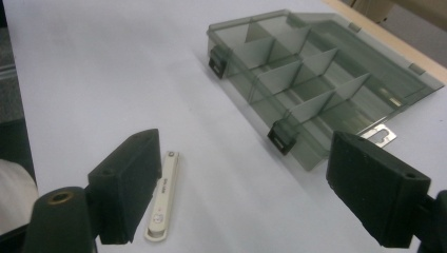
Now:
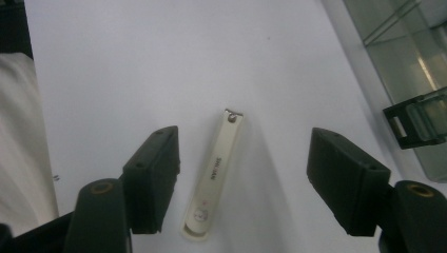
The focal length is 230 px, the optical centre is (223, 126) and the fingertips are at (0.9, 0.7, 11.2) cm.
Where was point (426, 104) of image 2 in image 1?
[281, 125]
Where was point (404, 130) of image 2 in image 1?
[281, 143]
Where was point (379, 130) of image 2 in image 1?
[270, 148]
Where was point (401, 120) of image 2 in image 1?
[277, 139]
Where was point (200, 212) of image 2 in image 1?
[157, 216]
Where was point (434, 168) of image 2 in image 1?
[307, 162]
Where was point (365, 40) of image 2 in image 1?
[248, 101]
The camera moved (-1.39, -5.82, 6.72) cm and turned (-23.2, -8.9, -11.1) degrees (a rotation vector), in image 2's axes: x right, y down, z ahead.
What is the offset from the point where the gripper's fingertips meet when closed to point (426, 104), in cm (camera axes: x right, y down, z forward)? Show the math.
Match in image 1: (281, 125)
Lens distortion: small
Without the rotation = (281, 125) rotated by (23.2, 8.9, 11.1) degrees = (337, 41)
Disparity in x = 337 - 426 = -89 px
Pixels from centre = 337 - 223 = 114 px
Depth = (focal length * move right - pixels from centre * move ahead) / disparity = (230 * (-1.39) - 114 * 6.72) / (-89) = (-319.7 - 766.08) / (-89) = -1085.78 / (-89) = 12.2 cm
Right of the camera = (x - centre x) * depth / focal length = (426 - 223) * 12.2 / 230 = 10.8 cm
Down from the camera = (y - centre y) * depth / focal length = (104 - 126) * 12.2 / 230 = -1.2 cm
From the fingertips = (right, down, depth) - fingertips = (10.8, -1.2, 12.2) - (0.9, 0.7, 11.2) = (9.9, -1.9, 1.0) cm
Between the fingers? no
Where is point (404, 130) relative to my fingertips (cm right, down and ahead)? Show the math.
Match in image 1: (281, 143)
Lens distortion: small
Without the rotation = (281, 143) rotated by (23.2, 8.9, 11.1) degrees = (329, 62)
Disparity in x = 329 - 404 = -75 px
Pixels from centre = 329 - 223 = 106 px
Depth = (focal length * move right - pixels from centre * move ahead) / disparity = (230 * (-1.39) - 106 * 6.72) / (-75) = (-319.7 - 712.32) / (-75) = -1032.02 / (-75) = 13.8 cm
Right of the camera = (x - centre x) * depth / focal length = (404 - 223) * 13.8 / 230 = 10.9 cm
Down from the camera = (y - centre y) * depth / focal length = (130 - 126) * 13.8 / 230 = 0.2 cm
From the fingertips = (right, down, depth) - fingertips = (10.9, 0.2, 13.8) - (0.9, 0.7, 11.2) = (10.0, -0.5, 2.6) cm
Between the fingers? no
